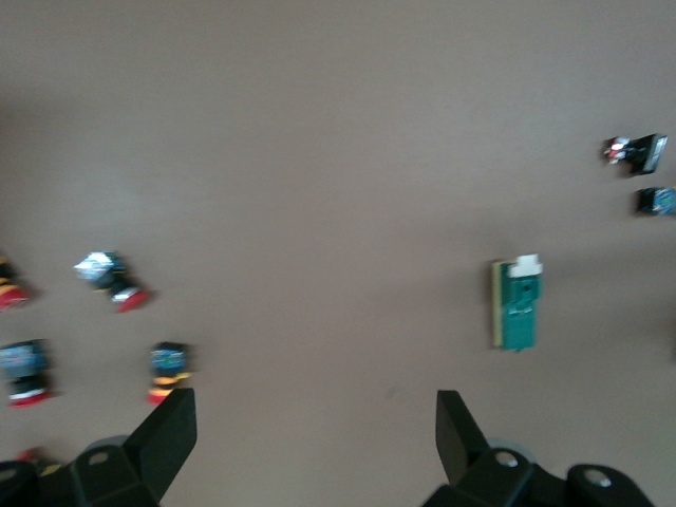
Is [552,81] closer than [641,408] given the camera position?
Yes

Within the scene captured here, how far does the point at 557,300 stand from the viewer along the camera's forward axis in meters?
0.594

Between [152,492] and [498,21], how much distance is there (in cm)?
62.8

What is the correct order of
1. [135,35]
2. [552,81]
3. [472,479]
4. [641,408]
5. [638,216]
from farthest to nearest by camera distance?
[641,408] → [638,216] → [552,81] → [135,35] → [472,479]

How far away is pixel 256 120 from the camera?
1.702ft

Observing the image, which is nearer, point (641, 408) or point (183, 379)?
point (183, 379)

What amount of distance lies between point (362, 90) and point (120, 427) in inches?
21.77

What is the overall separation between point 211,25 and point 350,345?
1.469ft

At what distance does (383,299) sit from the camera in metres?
0.566

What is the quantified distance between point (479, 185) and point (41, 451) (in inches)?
27.13

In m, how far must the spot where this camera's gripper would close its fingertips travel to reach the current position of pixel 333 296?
0.394

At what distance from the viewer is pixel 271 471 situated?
0.580 m

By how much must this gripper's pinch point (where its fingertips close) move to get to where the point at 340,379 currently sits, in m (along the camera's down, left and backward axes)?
(0.108, -0.009, -0.410)

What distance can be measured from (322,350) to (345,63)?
1.245 feet

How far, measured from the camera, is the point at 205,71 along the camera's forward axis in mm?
505

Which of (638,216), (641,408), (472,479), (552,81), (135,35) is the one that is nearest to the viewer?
(472,479)

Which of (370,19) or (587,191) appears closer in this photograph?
(370,19)

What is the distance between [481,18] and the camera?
0.533 m

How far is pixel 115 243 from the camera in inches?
20.45

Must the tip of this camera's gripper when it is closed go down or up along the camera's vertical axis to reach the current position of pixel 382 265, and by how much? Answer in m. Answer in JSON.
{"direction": "up", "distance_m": 0.052}

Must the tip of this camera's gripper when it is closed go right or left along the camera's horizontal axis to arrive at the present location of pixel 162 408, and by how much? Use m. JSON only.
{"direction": "left", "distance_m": 0.049}

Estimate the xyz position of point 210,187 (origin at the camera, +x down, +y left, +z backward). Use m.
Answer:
(-0.090, 0.167, -0.523)

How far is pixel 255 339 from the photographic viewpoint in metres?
0.554

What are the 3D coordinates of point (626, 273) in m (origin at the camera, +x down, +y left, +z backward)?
(0.022, -0.423, -0.601)

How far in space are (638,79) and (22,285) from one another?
0.867 meters

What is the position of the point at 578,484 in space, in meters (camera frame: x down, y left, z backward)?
(0.053, -0.055, -0.094)

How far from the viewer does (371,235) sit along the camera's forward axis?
55.3 cm
